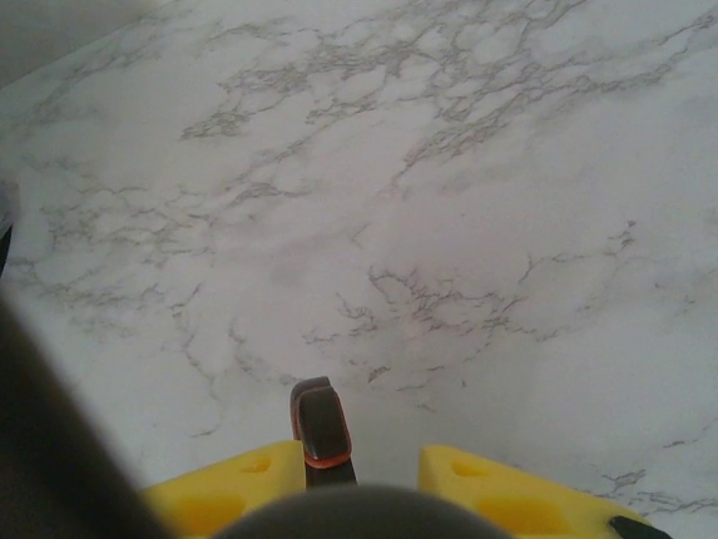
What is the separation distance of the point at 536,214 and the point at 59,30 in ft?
1.61

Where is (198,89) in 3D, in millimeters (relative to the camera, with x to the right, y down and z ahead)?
(-135, -152, 417)

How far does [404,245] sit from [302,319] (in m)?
0.08

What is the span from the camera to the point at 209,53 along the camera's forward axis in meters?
0.43

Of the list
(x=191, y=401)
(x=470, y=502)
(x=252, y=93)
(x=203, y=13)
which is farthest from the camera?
(x=203, y=13)

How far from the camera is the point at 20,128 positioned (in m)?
0.50

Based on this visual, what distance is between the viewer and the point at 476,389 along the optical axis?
0.26 metres

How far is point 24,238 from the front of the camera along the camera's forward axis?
1.428 ft

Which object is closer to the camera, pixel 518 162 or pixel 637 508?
pixel 637 508

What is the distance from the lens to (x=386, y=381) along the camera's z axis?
27.6 centimetres

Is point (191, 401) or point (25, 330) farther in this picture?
point (25, 330)

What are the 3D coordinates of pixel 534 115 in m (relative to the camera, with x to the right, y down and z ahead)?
(0.106, -0.093, 0.298)

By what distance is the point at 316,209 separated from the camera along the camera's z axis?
1.090 ft

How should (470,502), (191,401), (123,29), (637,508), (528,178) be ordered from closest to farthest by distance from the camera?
(470,502)
(637,508)
(528,178)
(191,401)
(123,29)

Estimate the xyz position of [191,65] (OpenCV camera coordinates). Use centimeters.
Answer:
(-14.7, -17.8, 43.2)

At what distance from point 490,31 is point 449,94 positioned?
0.173 feet

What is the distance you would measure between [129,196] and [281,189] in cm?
14.4

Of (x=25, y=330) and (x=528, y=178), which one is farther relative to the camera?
(x=25, y=330)

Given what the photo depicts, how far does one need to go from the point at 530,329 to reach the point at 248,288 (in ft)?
0.59

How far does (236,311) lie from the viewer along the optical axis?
328 millimetres

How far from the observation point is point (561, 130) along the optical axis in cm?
28.8

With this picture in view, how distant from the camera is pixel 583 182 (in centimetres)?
27.4

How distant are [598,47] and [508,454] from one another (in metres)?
0.24
